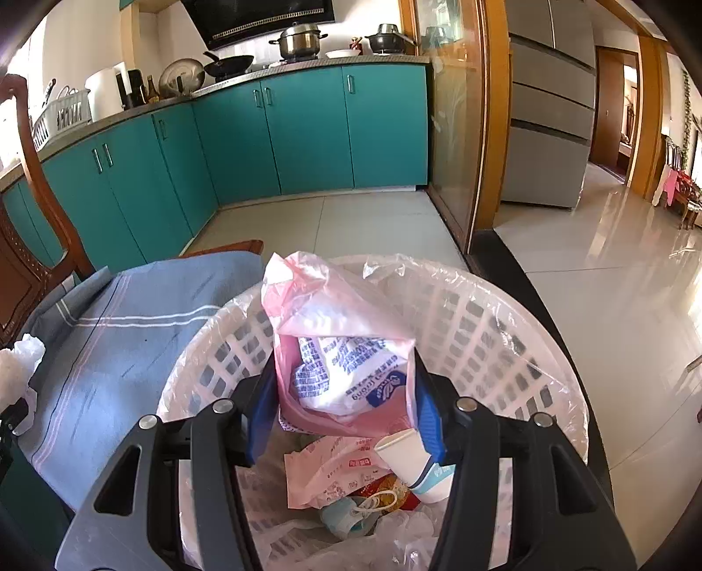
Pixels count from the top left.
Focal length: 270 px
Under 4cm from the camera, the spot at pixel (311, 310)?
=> No
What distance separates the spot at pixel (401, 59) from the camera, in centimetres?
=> 96.5cm
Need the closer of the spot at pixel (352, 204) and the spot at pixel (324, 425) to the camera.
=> The spot at pixel (324, 425)
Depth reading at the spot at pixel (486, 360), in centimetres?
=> 21.1cm
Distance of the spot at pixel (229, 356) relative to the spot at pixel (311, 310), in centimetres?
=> 14.3cm
